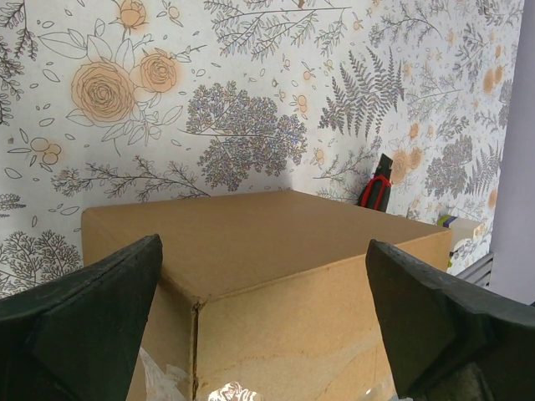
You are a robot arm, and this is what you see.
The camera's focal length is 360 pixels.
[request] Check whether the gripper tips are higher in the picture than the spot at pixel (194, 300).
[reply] Yes.
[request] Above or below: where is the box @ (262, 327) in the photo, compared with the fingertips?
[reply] In the photo, the box @ (262, 327) is below the fingertips.
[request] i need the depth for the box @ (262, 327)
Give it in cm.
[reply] That's 14.6 centimeters.
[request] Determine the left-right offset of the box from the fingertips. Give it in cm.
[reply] 0.2 centimeters to the left to line up with the box.
